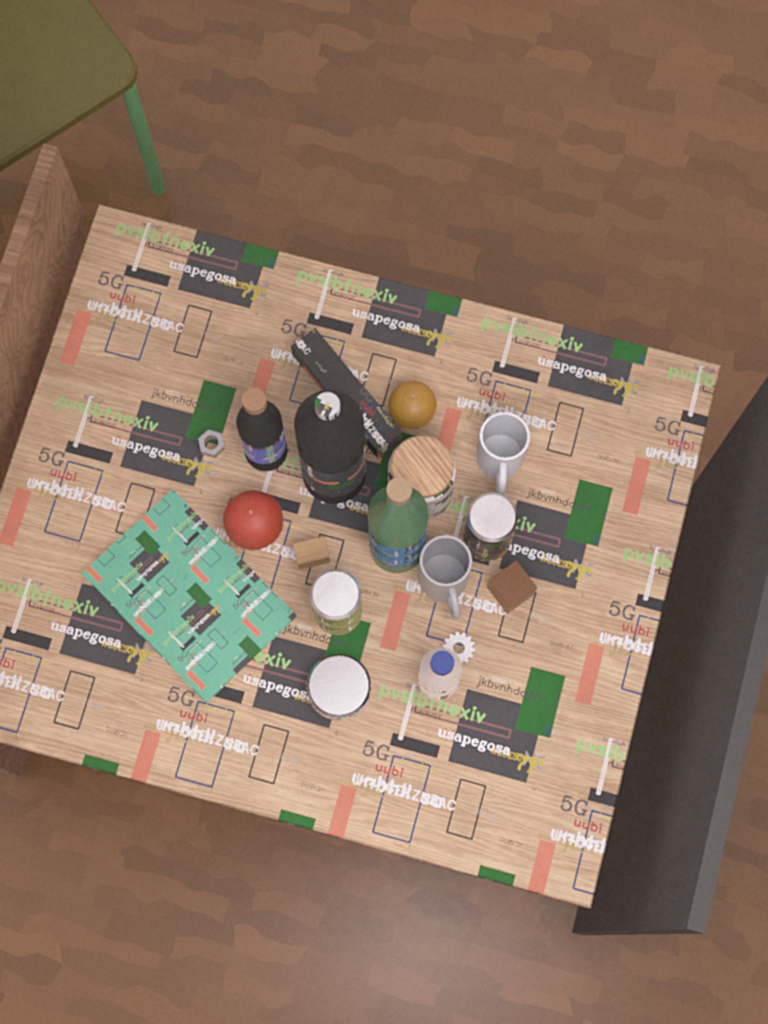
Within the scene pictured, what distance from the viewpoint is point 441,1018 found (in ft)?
9.699

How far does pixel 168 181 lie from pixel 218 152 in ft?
0.376

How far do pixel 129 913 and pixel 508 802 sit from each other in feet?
3.390

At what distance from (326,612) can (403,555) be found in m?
0.126

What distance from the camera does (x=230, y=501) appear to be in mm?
2275

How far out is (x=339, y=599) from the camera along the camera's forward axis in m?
2.174

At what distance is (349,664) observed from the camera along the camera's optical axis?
2241mm

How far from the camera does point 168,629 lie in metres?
2.277

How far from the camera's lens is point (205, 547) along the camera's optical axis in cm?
230.5

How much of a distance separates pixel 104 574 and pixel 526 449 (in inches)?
23.28

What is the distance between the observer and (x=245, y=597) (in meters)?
2.288

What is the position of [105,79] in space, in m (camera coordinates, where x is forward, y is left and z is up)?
(2.885, 0.472, 0.733)

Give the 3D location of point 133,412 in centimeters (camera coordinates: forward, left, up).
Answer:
(236.2, 34.8, 13.8)

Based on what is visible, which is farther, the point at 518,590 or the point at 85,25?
the point at 85,25

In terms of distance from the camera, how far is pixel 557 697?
7.435 feet

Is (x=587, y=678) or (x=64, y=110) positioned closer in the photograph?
(x=587, y=678)

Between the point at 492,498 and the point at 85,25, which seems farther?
the point at 85,25

